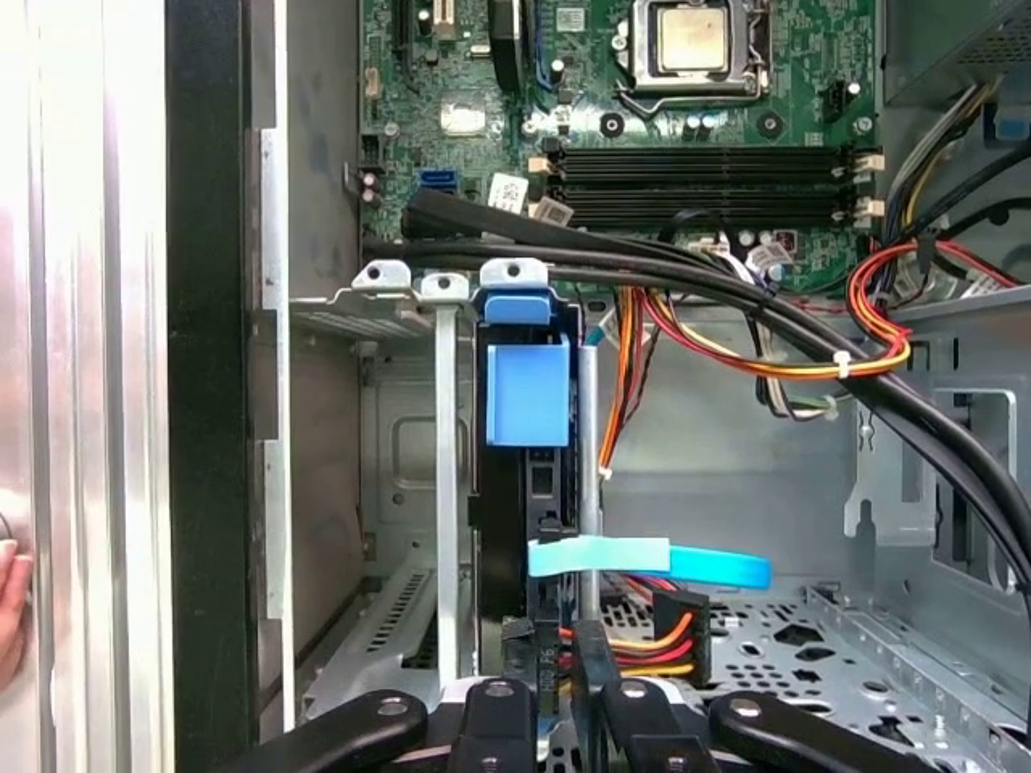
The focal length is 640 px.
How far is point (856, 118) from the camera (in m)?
0.30
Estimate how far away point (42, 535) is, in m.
0.33
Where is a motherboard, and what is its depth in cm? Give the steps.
Location: (629, 113)
Edges: (363, 145), (875, 145)
Apparent span = 875 − 363 = 512 px
Real span ≈ 24.3 cm
Depth = focal length × real span ÷ apparent span = 640 × 24.3 ÷ 512 = 30.4 cm
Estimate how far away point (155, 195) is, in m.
0.32
